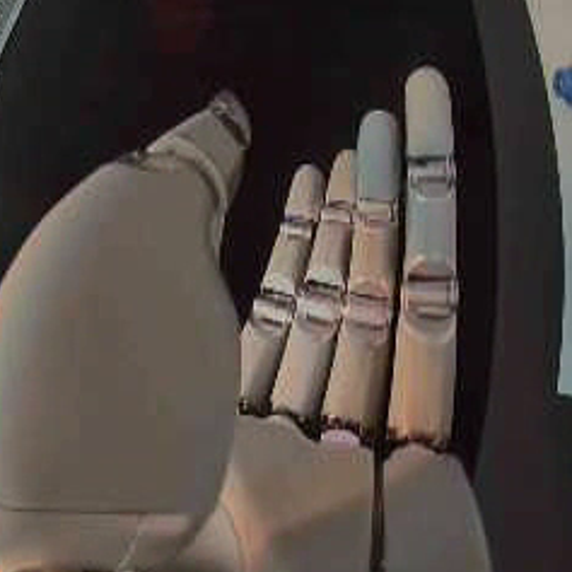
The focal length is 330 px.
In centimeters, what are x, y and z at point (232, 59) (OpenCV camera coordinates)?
(-10.4, -40.5, 65.2)

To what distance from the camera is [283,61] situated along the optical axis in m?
0.630

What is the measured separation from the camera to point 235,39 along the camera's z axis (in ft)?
2.159

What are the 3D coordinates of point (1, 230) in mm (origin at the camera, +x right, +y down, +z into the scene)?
(-789, -101, 675)

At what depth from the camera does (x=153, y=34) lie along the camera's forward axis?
70.0 cm

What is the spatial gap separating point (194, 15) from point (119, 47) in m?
0.231

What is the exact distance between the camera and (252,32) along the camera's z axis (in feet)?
2.145

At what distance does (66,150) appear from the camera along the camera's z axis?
683 mm

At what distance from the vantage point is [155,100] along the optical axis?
0.668 metres

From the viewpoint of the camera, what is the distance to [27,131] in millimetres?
713

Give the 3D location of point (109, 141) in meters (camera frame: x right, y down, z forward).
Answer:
(-0.416, -0.276, 0.669)

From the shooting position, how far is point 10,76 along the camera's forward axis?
0.769 meters

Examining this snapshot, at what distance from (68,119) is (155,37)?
1.001ft

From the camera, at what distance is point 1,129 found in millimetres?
735
